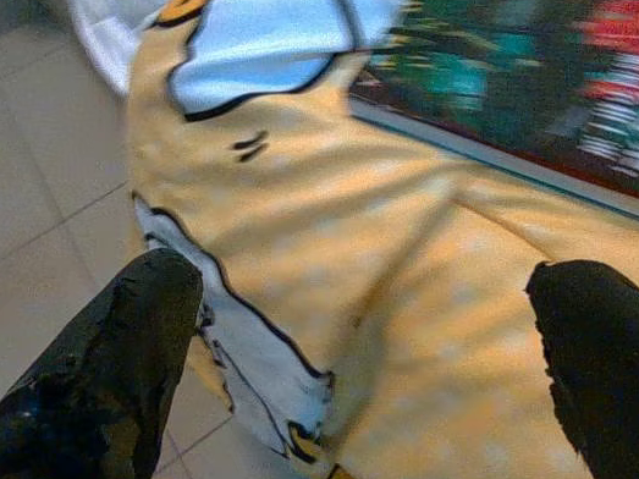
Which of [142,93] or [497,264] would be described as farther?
[142,93]

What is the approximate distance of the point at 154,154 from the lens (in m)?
0.29

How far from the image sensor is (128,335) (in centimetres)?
7.1

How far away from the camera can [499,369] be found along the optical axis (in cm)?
19.1

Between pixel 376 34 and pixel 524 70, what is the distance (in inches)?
2.91

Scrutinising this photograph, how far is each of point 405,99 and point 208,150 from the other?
0.354 feet

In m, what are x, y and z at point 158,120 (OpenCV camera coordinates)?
(-0.092, -0.068, 0.282)

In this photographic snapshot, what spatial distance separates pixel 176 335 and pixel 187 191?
19.8 centimetres

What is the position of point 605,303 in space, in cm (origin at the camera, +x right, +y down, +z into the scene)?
(4.6, 1.0, 7.8)

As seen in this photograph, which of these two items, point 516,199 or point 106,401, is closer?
point 106,401

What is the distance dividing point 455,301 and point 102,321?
0.16m

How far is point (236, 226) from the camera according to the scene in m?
0.25

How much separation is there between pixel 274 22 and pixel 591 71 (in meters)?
0.15

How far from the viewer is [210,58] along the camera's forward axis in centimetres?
25.7

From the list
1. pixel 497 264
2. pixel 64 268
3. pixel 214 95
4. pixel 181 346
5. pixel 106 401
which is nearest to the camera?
pixel 106 401

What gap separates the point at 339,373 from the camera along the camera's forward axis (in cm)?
24.1

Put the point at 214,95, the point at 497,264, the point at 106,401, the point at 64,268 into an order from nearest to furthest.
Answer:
the point at 106,401 < the point at 497,264 < the point at 214,95 < the point at 64,268

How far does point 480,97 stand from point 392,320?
10.5 cm

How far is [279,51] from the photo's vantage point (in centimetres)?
24.8

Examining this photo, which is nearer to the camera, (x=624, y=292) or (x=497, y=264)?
(x=624, y=292)

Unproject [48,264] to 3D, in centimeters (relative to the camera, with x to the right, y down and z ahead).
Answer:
(-51.0, 4.7, 93.6)

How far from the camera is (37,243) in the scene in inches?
37.83

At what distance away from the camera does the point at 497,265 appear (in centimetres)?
19.7
